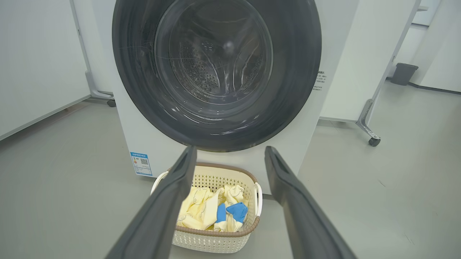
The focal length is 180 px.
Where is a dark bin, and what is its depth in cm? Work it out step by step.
Location: (403, 73)
Edges: (394, 71), (411, 76)
Size in pixels = √((411 − 394)² + (76 − 71)²) = 18 px
Actual size ≈ 25.9 cm
Depth = focal length × actual size / size in pixels = 180 × 25.9 / 18 = 259.0 cm
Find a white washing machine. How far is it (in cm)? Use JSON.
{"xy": [339, 46], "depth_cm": 37.7}
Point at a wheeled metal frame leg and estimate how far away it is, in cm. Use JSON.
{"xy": [373, 138], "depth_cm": 101.2}
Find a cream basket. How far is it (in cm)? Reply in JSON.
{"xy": [215, 244], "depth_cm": 42.7}
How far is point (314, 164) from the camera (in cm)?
84.3
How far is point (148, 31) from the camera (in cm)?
40.7
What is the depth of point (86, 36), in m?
1.055
